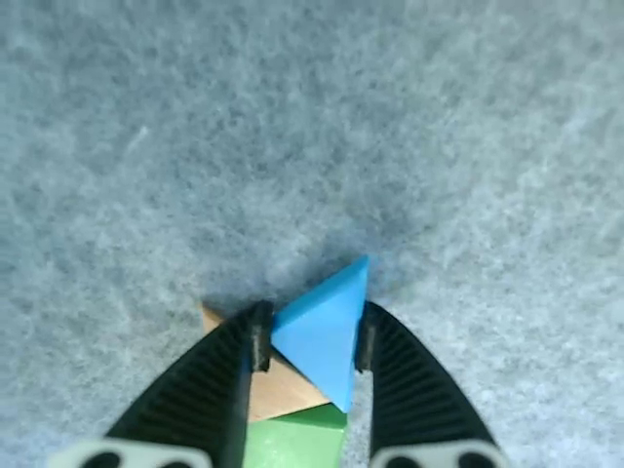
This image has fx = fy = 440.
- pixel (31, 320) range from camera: 12.9 centimetres
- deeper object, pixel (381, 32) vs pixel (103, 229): pixel (103, 229)
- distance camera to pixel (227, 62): 9.5 centimetres
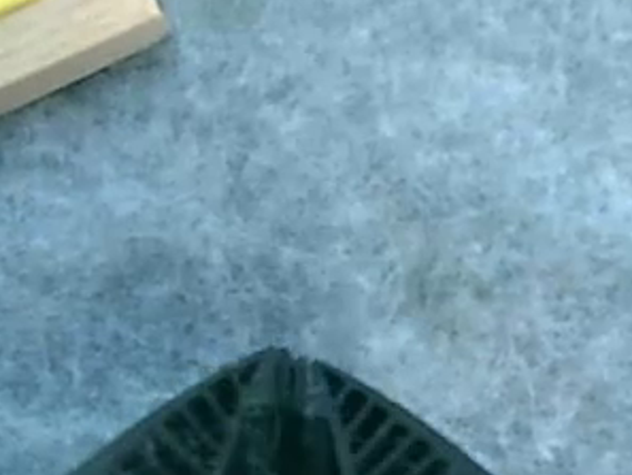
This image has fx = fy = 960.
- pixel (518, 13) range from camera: 13.7 centimetres
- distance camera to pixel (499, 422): 13.1 centimetres
